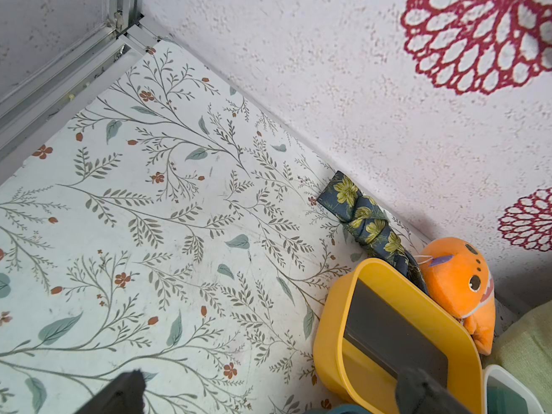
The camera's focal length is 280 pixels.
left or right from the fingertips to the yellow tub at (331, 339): right
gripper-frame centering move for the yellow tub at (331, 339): right: 2.2 inches; down: 5.9 inches
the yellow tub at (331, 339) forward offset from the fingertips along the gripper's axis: 6.2 inches
